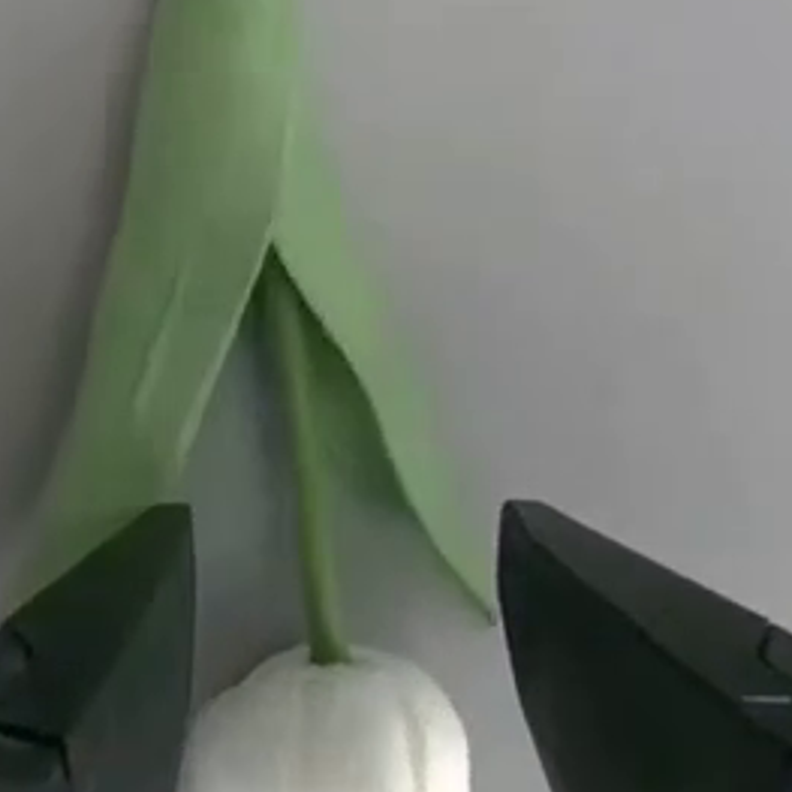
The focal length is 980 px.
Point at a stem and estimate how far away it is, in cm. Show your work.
Location: (287, 314)
Edges: (280, 265), (335, 665)
Size in the image = √((335 − 280)² + (665 − 265)²) = 404 px
Actual size ≈ 5.1 cm
Distance = focal length × actual size ÷ size in the image = 980 × 5.1 ÷ 404 = 12.4 cm
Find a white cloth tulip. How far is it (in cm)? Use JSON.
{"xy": [326, 760], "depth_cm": 11.4}
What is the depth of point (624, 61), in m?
0.119
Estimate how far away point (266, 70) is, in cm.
10.8
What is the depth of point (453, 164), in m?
0.118
